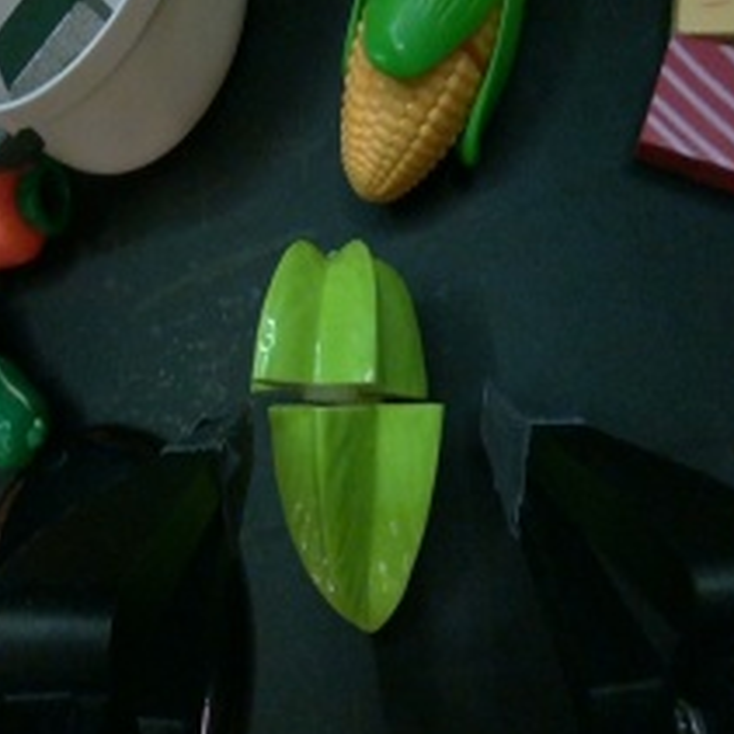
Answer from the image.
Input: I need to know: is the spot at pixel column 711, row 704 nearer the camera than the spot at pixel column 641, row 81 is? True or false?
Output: true
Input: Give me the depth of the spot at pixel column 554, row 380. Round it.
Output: 0.17 m
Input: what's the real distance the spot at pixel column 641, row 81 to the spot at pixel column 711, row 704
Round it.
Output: 0.14 m
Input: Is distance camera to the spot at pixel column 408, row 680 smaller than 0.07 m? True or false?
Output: false
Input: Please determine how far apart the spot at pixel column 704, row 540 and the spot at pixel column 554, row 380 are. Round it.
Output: 0.09 m
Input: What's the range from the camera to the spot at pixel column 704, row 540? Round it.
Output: 0.08 m
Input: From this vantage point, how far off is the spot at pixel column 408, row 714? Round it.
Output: 0.17 m
